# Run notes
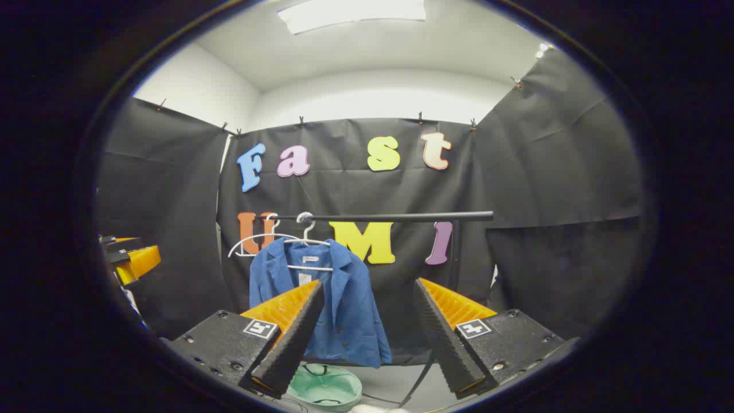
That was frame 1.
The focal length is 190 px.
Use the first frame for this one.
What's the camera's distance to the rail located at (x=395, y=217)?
36.3 centimetres.
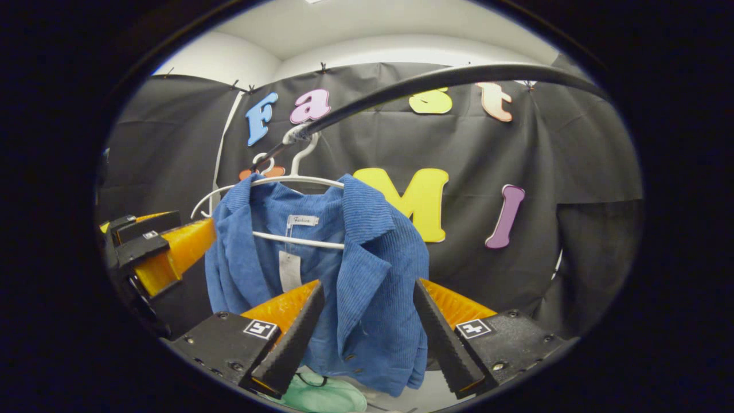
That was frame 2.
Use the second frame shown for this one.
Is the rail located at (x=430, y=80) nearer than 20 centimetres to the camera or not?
Yep.
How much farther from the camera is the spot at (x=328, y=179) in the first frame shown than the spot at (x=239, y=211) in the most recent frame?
82.1 centimetres.
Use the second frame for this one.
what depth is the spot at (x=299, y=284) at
26.1 centimetres.
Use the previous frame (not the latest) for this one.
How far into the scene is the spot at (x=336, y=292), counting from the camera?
47.1 centimetres.
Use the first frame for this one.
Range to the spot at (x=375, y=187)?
104.2 centimetres.
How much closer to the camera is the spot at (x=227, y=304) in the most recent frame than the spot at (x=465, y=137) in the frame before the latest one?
86.7 centimetres.
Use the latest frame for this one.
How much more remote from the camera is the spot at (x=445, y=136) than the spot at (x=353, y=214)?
42.8 centimetres.
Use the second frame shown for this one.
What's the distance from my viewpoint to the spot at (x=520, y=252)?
55.3 centimetres.
